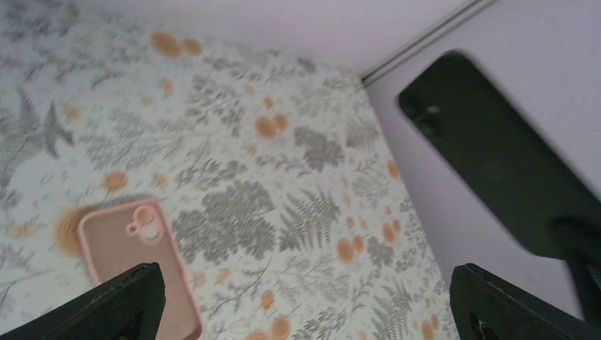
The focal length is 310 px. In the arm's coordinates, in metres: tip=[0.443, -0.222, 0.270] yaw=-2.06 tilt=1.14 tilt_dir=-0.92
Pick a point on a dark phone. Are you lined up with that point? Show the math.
Dark phone: at (516, 175)
Going straight down, the gripper lands at: (107, 324)
Offset right in the picture ~ 0.123 m
Offset up in the picture ~ 0.065 m
Picture right, in the arm's axes = (cos(yaw), sin(yaw)) = (cos(-2.06), sin(-2.06)) = (-0.470, -0.883)
Picture up, in the arm's axes = (-sin(yaw), cos(yaw)) = (0.883, -0.470)
Move = offset right * picture right + offset up * picture up = 0.123 * (-0.470, -0.883) + 0.065 * (0.883, -0.470) = (0.000, -0.139) m
Goal = tip + move = (0.443, -0.222) + (0.000, -0.139) = (0.443, -0.361) m
Distance to move = sqrt(0.000**2 + (-0.139)**2) = 0.139 m
Lined up (within 0.02 m)? 0.139 >= 0.02, so no
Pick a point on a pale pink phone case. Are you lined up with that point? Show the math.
Pale pink phone case: at (122, 244)
Going straight down, the gripper lands at: (107, 324)
Offset right in the picture ~ -0.007 m (as if seen from straight overhead; perspective puts the point's pixel right of the landing spot)
Offset up in the picture ~ 0.069 m
Picture right, in the arm's axes = (cos(yaw), sin(yaw)) = (cos(-2.06), sin(-2.06)) = (-0.470, -0.883)
Picture up, in the arm's axes = (-sin(yaw), cos(yaw)) = (0.883, -0.470)
Move = offset right * picture right + offset up * picture up = -0.007 * (-0.470, -0.883) + 0.069 * (0.883, -0.470) = (0.064, -0.026) m
Goal = tip + move = (0.443, -0.222) + (0.064, -0.026) = (0.507, -0.248) m
Distance to move = sqrt(0.064**2 + (-0.026)**2) = 0.069 m
Lined up (within 0.02 m)? 0.069 >= 0.02, so no
